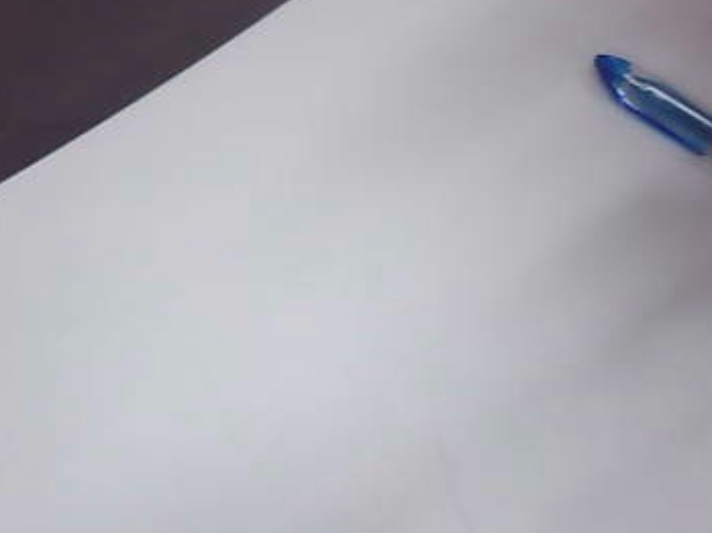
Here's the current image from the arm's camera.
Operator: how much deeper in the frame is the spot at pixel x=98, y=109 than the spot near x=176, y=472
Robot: 25 inches
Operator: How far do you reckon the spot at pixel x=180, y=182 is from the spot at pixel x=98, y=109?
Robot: 25 inches
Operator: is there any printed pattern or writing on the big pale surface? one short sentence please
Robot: no, it looks plain with no visible print or writing.
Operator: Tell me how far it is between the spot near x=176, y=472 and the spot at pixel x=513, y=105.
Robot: 7 inches
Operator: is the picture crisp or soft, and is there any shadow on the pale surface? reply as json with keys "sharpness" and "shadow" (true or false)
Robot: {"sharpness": "soft", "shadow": true}
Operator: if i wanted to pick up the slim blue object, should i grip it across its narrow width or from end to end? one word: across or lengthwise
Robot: across
